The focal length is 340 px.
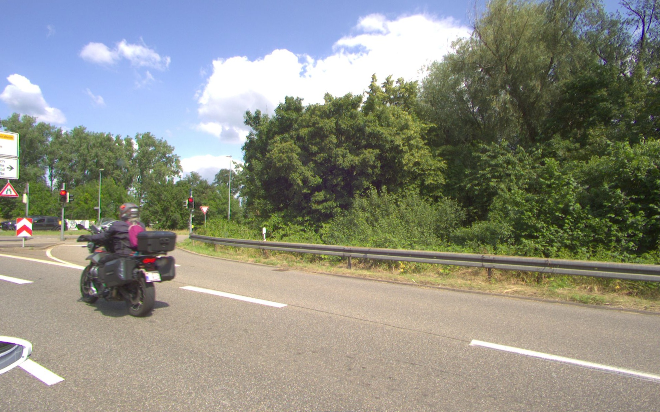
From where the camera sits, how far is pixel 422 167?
77.0 ft

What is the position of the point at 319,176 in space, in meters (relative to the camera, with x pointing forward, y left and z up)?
(22.48, 0.69, 2.29)

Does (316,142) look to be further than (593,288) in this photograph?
Yes

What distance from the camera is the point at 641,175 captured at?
943cm

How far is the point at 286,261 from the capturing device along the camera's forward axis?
38.3 ft

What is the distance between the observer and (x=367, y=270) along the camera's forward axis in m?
10.1

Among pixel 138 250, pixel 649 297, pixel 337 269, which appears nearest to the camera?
pixel 138 250

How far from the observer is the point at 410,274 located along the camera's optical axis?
9261 millimetres

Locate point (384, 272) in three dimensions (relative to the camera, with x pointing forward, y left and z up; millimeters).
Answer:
(9991, -1608, -1709)

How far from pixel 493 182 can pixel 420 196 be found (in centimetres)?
502

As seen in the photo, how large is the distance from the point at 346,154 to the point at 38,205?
81048 millimetres

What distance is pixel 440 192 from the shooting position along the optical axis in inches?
937

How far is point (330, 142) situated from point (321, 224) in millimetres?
5090

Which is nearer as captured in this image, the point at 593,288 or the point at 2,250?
the point at 593,288

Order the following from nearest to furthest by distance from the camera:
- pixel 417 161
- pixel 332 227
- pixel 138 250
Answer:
pixel 138 250 → pixel 332 227 → pixel 417 161

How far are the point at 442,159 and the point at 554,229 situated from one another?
1450 cm

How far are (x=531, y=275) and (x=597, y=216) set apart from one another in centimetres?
387

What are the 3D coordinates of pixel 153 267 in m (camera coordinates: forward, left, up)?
(4.93, 2.59, -0.77)

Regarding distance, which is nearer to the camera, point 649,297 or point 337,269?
point 649,297

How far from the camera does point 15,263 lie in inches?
402

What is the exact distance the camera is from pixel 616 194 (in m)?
10.8

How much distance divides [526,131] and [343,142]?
1219 cm

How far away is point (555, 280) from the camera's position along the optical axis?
8.08m
